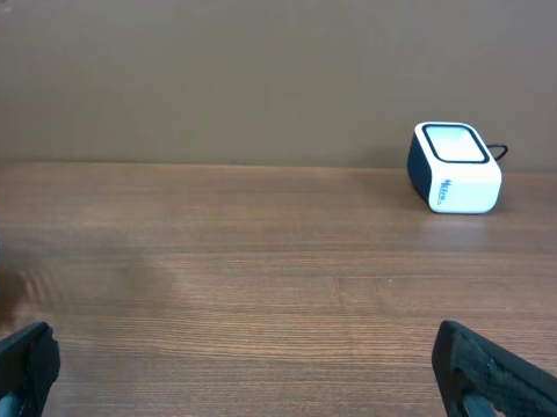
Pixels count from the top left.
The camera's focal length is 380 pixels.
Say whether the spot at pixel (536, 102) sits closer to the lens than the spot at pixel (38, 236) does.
No
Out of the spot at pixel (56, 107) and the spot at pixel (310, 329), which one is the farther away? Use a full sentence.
As for the spot at pixel (56, 107) and the spot at pixel (310, 329), the farther away is the spot at pixel (56, 107).
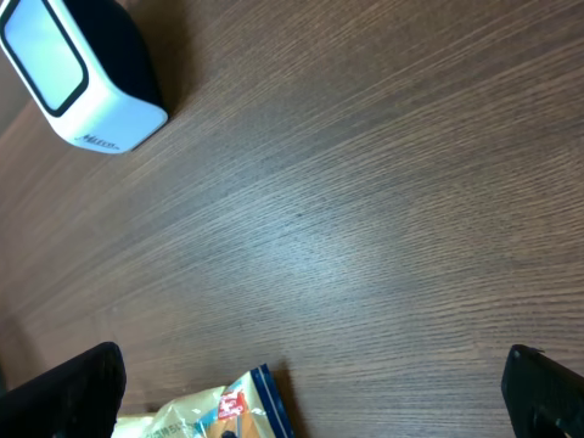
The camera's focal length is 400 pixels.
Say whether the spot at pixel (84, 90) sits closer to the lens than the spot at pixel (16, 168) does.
Yes
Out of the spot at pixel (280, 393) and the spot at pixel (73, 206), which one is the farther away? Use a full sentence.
As for the spot at pixel (280, 393) and the spot at pixel (73, 206), the farther away is the spot at pixel (73, 206).
